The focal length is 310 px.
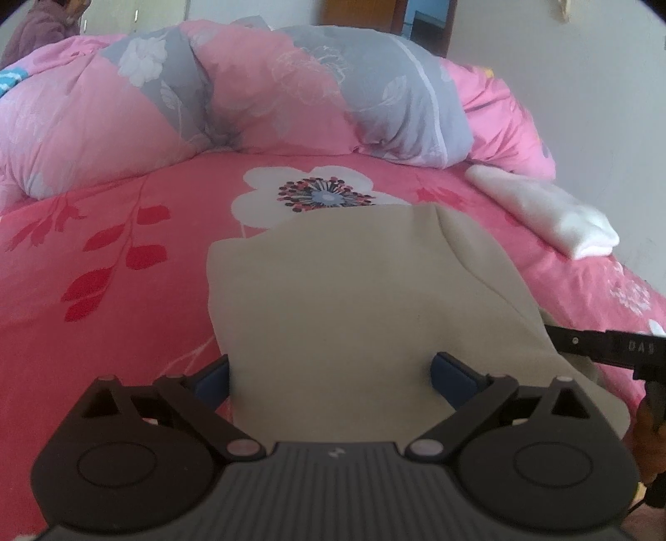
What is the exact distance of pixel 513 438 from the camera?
0.189ft

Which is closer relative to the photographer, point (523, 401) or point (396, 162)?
point (523, 401)

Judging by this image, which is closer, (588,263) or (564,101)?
(588,263)

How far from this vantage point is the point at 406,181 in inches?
20.33

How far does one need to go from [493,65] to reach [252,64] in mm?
1644

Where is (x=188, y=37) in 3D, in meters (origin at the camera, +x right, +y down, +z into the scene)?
(-0.236, -0.401, 0.340)

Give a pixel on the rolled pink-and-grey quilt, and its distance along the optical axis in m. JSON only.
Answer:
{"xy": [249, 91], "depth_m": 0.403}

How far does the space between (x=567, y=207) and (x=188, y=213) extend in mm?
602

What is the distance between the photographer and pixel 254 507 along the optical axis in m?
0.043

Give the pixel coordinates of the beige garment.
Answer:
(354, 300)

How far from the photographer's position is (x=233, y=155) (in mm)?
497

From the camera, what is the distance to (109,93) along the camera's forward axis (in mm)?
313

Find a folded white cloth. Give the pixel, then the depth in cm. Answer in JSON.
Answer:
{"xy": [553, 212], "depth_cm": 42.3}

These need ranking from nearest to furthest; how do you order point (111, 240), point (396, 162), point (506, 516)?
point (506, 516)
point (111, 240)
point (396, 162)

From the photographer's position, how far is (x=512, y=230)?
45.1 centimetres

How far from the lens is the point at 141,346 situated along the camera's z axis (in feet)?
0.616

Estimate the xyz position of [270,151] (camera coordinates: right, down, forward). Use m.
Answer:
(-0.113, -0.236, 0.503)

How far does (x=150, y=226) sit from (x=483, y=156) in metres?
0.672

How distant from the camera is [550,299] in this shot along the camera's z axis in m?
0.304

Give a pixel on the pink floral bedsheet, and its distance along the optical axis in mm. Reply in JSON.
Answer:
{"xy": [124, 266], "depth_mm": 252}

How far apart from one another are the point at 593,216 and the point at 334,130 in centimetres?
51.4
